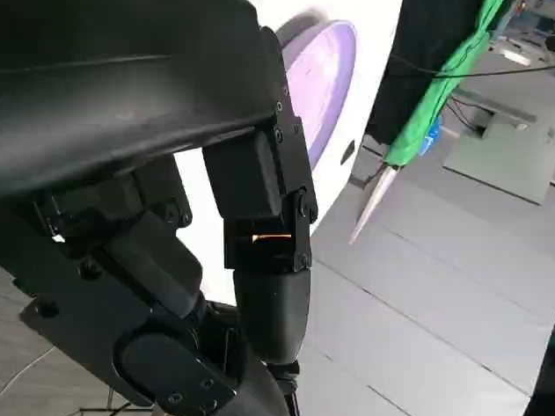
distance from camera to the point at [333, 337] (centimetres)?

about 169.5 centimetres

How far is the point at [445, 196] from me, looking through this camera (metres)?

about 2.026 metres

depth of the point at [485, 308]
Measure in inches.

about 66.4 inches

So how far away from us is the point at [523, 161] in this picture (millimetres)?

about 1293 millimetres

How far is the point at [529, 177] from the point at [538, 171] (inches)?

about 1.9 inches

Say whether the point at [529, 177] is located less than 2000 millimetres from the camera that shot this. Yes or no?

yes

